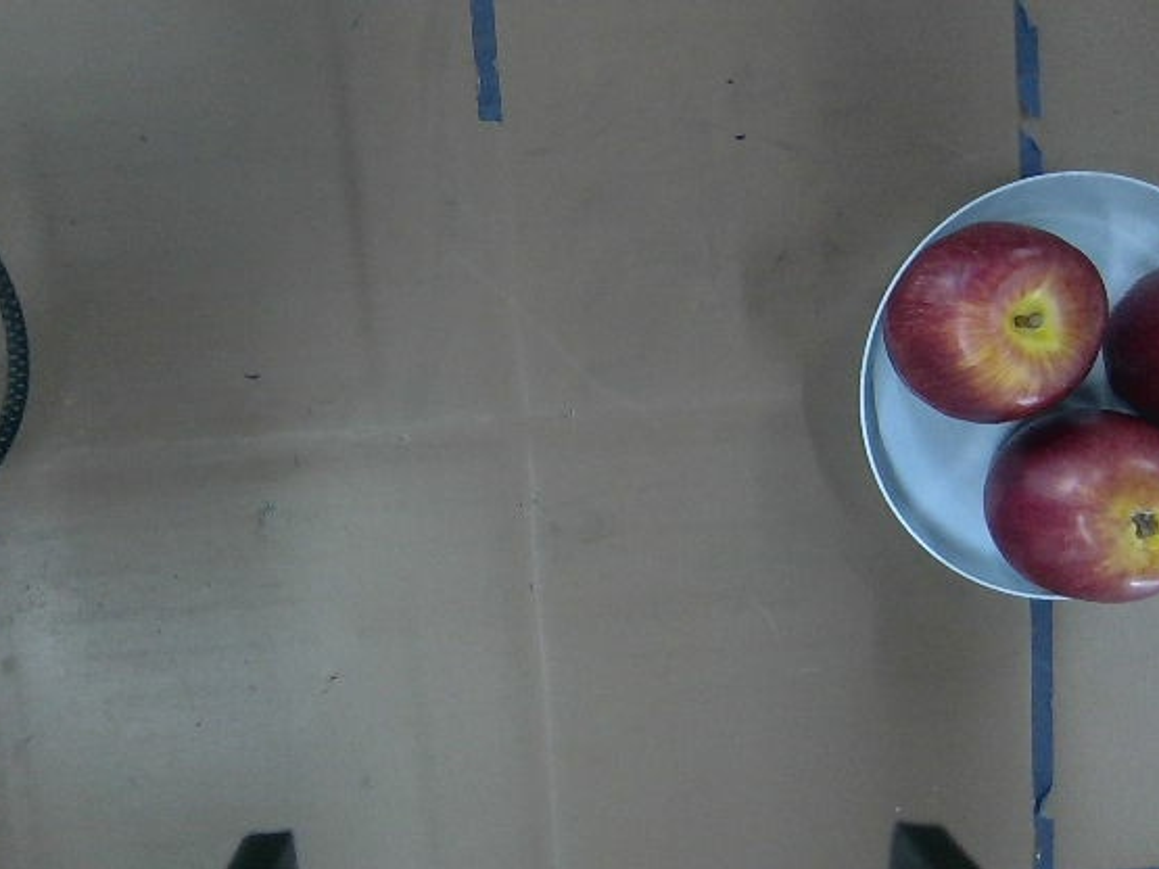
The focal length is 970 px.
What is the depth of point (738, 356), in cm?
42.9
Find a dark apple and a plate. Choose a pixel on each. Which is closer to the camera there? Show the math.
Dark apple: at (1145, 318), depth ≈ 38.2 cm
Plate: at (932, 458), depth ≈ 42.1 cm
Comparison: 38.2 < 42.1
Answer: dark apple
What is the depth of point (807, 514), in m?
0.436
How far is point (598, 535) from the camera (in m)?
0.436
